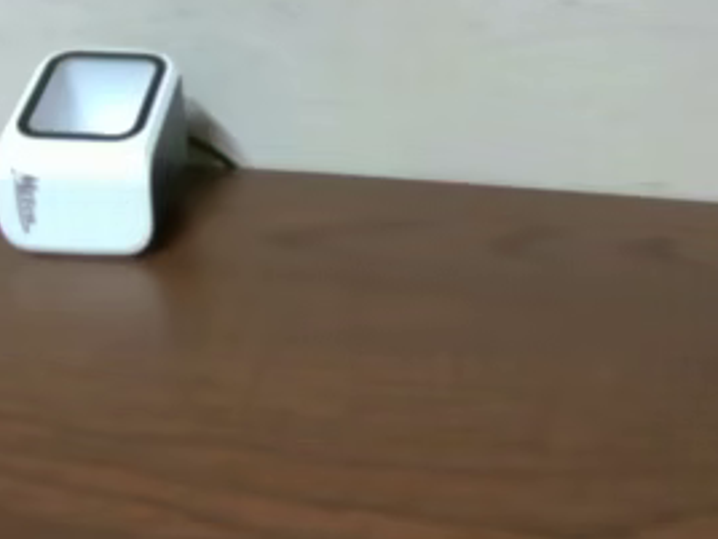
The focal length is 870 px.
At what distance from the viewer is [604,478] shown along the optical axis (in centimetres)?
34.1

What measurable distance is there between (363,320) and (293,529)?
14.8 cm

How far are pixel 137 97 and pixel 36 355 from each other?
0.554ft

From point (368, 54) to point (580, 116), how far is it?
0.467 feet

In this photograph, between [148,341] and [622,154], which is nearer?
[148,341]

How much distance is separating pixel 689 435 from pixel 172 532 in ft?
0.71

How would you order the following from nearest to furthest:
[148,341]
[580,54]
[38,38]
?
[148,341]
[580,54]
[38,38]

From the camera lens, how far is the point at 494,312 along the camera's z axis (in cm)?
45.5

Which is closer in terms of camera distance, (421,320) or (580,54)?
(421,320)

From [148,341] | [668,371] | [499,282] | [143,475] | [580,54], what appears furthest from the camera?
[580,54]

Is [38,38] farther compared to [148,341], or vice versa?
[38,38]

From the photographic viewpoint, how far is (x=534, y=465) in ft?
1.15

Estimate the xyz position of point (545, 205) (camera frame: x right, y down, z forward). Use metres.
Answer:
(0.125, -0.043, 0.571)

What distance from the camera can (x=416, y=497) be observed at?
337 millimetres

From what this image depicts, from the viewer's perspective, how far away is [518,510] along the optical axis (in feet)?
1.08

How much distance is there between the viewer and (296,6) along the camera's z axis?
1.841ft

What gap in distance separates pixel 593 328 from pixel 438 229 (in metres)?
0.14

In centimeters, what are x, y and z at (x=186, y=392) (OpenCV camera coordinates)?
(-7.6, 5.6, 40.2)

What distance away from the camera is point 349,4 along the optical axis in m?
0.55

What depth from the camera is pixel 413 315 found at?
456 mm

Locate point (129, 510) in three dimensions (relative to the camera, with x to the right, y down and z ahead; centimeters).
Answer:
(-8.6, 9.2, 33.7)

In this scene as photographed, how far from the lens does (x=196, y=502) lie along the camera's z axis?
13.34 inches

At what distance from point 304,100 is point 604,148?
0.20m
